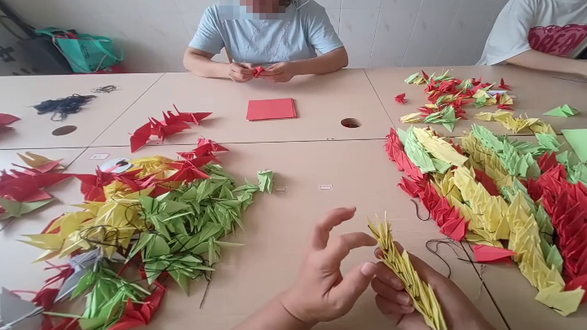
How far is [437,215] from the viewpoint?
39.7 cm

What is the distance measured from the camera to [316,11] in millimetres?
825

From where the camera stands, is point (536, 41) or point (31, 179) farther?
point (536, 41)

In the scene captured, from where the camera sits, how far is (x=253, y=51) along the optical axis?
0.909 m

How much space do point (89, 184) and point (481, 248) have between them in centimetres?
65.1

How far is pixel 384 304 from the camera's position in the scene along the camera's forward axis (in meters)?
0.261

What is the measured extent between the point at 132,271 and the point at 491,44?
130.0 cm

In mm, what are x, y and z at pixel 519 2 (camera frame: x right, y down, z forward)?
(759, -722, 784)

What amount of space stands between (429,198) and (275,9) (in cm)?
79.5

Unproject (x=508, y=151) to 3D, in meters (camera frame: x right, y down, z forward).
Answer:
(0.410, -0.035, 0.462)

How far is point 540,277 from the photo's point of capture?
317 millimetres

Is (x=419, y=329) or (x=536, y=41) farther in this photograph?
(x=536, y=41)

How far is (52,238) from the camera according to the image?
378 mm

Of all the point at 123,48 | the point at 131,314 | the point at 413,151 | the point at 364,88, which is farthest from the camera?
the point at 123,48

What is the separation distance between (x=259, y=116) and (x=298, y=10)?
0.542 meters

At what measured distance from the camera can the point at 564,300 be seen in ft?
0.962

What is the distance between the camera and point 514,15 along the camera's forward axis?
80.5 centimetres

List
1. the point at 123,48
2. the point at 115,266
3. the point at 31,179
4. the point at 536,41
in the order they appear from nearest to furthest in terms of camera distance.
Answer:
the point at 115,266
the point at 31,179
the point at 536,41
the point at 123,48

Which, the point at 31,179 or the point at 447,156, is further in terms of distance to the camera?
the point at 31,179

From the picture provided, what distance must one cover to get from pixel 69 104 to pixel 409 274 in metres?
0.995

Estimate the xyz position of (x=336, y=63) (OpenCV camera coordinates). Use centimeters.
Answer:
(15.1, -46.8, 86.6)

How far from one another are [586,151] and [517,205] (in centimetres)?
35.4

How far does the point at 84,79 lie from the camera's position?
0.965 metres
